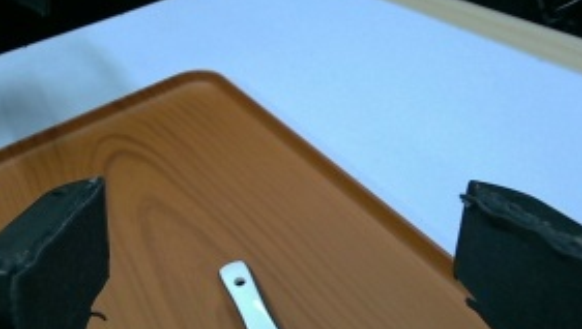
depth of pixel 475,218 Approximately 9.3 cm
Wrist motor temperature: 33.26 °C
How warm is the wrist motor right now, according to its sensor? 33.26 °C
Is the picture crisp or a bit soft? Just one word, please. Soft
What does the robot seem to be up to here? Probably reaching for a white-handled utensil
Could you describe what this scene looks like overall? A brown wood-patterned tray with a rounded corner and raised rim lies on a pale, bluish-white surface. A white handle with a hole near its end pokes into view at the bottom, and two dark gripper fingers frame the left and right edges.
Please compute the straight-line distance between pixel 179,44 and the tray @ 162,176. Approximately 22.1 cm
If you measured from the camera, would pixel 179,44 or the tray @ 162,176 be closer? The tray @ 162,176
